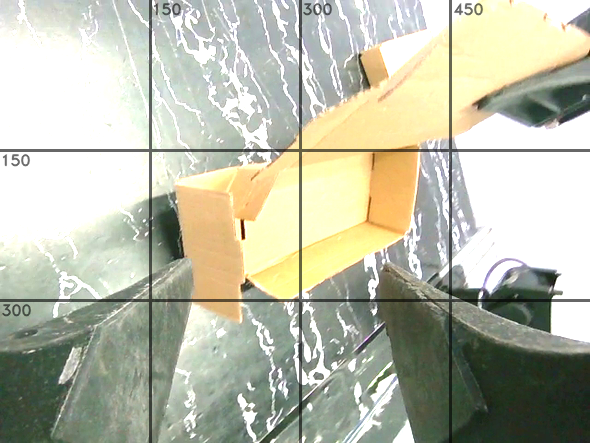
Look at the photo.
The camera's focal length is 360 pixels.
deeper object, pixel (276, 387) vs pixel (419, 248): pixel (419, 248)
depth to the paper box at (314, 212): 34 cm
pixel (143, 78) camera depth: 26 cm
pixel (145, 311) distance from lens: 10 cm
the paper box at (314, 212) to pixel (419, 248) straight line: 25 cm
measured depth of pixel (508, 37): 17 cm
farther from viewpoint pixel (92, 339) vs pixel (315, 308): pixel (315, 308)
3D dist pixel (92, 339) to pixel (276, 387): 26 cm
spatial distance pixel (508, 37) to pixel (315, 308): 26 cm
